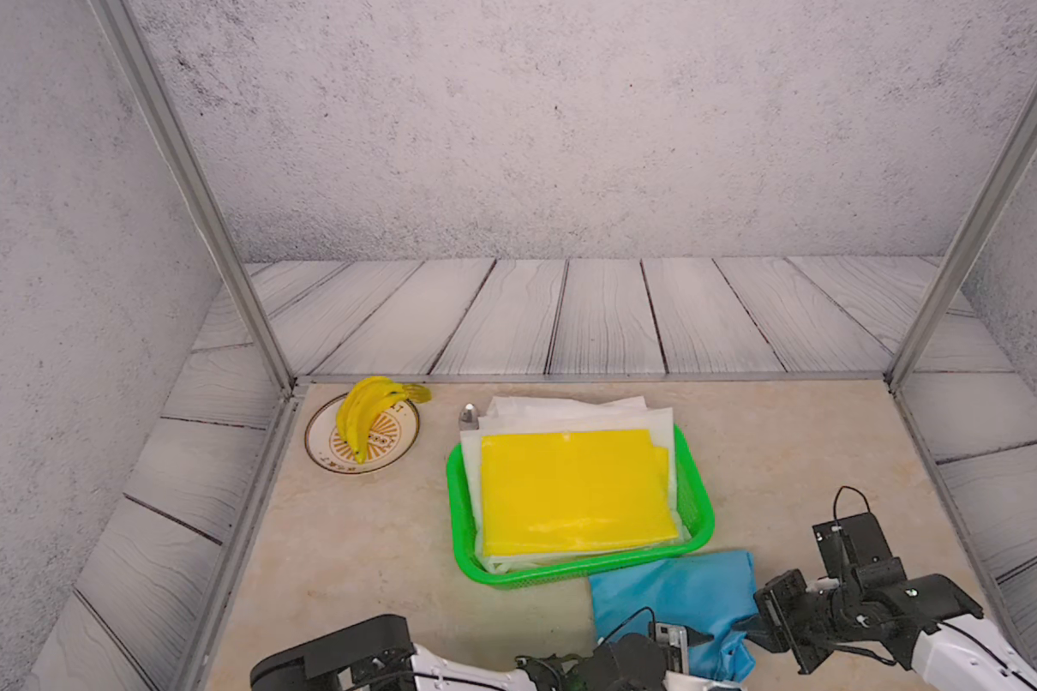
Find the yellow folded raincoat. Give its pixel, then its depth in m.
(560, 486), 0.962 m
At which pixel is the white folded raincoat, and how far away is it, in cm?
(501, 416), 101.2 cm
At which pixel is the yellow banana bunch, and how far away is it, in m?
(366, 397), 1.124 m
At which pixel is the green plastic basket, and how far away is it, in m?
(697, 505), 0.937 m
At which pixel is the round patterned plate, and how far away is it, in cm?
(393, 434), 114.6 cm
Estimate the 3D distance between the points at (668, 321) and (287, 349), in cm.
71.4
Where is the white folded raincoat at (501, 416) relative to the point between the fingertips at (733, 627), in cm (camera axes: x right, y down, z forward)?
-30.5, -26.5, 20.7
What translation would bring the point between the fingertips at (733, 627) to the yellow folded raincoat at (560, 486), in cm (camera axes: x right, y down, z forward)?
-21.3, -16.0, 15.7
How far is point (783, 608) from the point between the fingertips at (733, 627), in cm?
10.4
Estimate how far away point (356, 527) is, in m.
1.036
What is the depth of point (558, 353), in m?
1.235
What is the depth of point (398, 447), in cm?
112.2
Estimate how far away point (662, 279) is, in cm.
110.9
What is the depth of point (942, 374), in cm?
113.8
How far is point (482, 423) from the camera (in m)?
1.012
